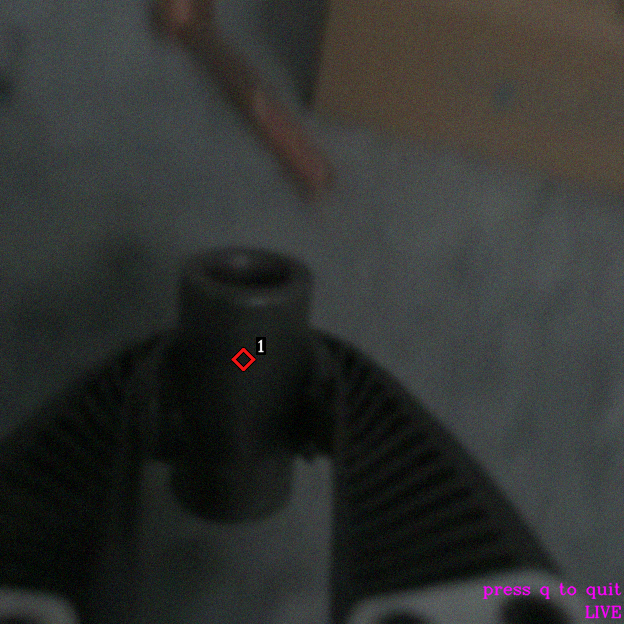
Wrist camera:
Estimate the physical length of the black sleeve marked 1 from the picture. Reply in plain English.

The maximum extent of the black sleeve marked 1 is roughly 3.9 cm.

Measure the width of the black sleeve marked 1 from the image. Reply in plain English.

In reality, the black sleeve marked 1 is 2.1 cm wide.

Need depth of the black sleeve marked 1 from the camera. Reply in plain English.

The depth of the black sleeve marked 1 is 10.6 cm.

